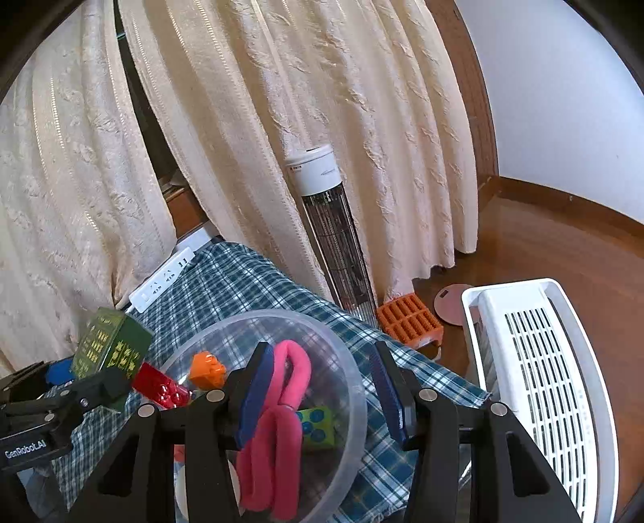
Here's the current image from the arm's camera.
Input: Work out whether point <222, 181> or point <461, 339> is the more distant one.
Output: Point <461, 339>.
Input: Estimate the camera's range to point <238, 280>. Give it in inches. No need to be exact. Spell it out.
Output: Fifteen inches.
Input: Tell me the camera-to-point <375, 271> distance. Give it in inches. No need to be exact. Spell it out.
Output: Thirty-eight inches.
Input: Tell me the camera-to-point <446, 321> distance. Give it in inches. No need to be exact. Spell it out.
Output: Forty inches.
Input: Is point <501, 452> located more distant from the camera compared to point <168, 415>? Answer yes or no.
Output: No.
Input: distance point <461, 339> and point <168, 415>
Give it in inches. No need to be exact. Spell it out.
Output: Forty-three inches.
